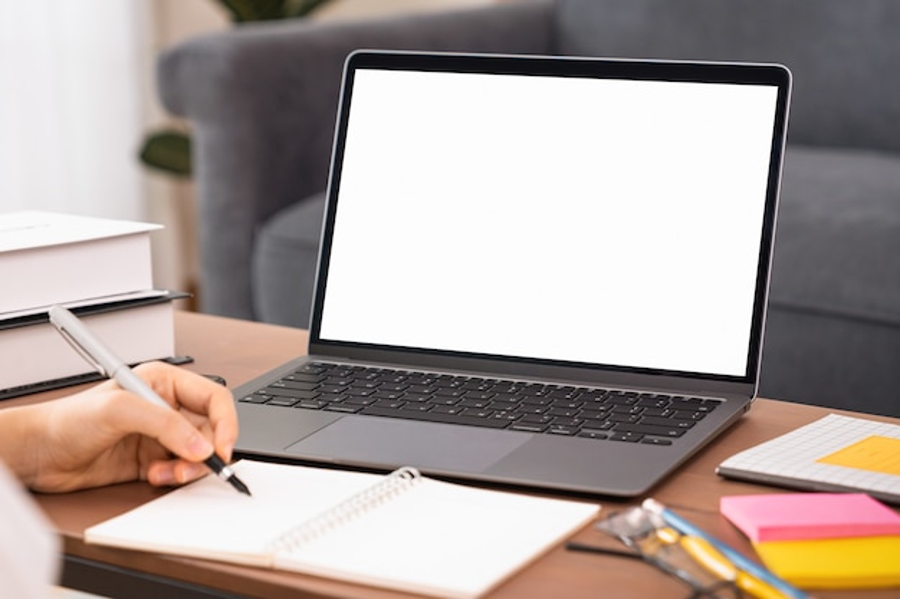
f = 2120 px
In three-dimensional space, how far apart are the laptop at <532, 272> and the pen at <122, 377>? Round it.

12 in

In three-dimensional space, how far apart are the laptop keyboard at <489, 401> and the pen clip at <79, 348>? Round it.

9 in

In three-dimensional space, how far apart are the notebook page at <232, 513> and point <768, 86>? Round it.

17 in

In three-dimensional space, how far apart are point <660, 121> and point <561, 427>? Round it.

9 in

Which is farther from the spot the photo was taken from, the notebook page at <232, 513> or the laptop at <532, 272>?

the laptop

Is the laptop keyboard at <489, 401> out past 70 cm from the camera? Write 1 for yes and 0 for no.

1

